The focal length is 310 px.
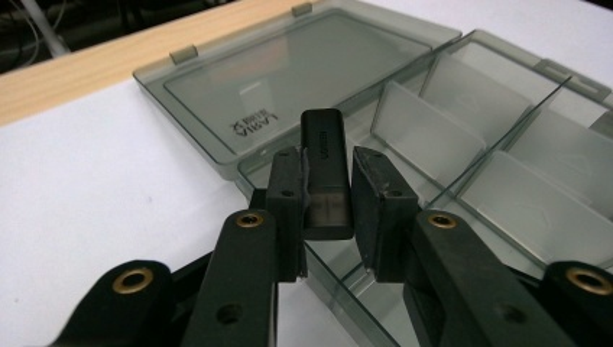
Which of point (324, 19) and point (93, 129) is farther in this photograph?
point (324, 19)

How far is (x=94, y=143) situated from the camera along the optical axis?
0.620 feet

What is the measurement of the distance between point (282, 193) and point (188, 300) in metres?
0.032

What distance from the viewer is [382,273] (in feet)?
0.275

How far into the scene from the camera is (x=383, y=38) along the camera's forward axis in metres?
0.258

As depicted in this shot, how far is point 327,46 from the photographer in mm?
251

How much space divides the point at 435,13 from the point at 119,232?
33.0cm

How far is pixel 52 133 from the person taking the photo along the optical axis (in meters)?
0.192

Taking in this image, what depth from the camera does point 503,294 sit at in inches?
2.04

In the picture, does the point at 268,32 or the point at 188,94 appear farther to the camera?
the point at 268,32

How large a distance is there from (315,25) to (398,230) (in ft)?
0.785

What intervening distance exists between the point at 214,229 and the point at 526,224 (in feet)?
0.498

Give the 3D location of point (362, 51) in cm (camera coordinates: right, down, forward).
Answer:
(4.4, -9.7, 24.8)

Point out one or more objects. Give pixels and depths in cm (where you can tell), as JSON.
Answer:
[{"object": "small black rectangular block", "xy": [324, 174], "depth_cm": 10.3}, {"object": "clear dividers", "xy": [419, 130]}]

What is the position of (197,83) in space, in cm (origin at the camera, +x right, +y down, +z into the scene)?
(-7.5, -6.2, 21.5)

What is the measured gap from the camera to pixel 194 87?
0.211 m

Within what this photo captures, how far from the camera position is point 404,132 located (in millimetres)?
178
